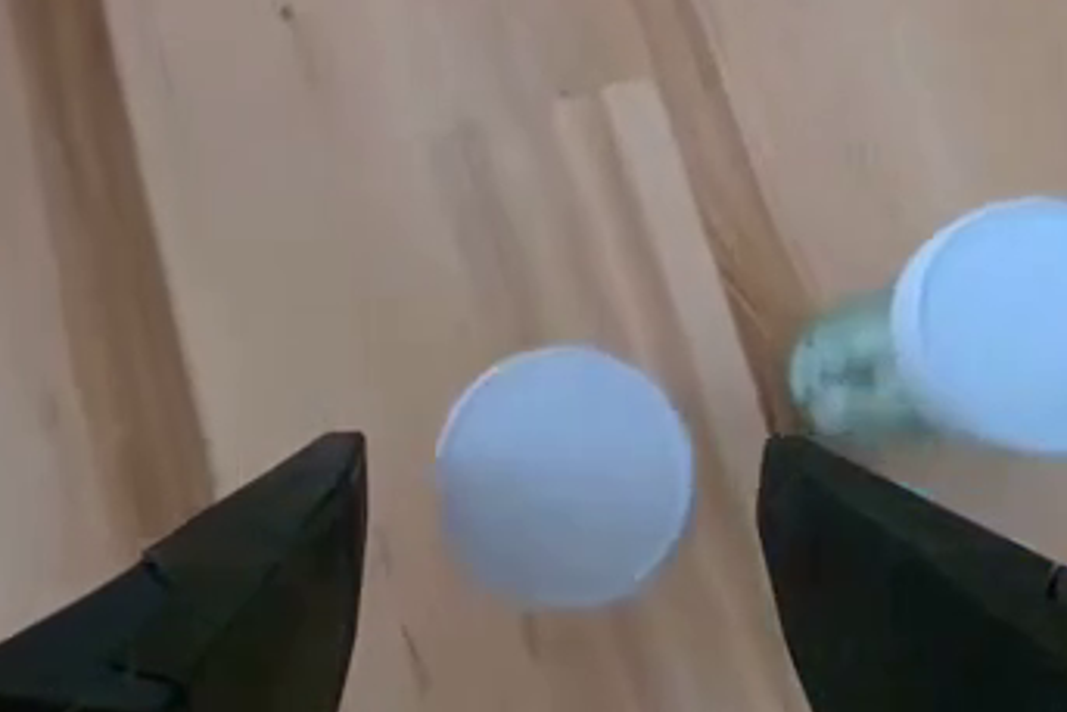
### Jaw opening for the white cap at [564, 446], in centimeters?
around 2.5 cm

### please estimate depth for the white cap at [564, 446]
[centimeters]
around 10.1 cm

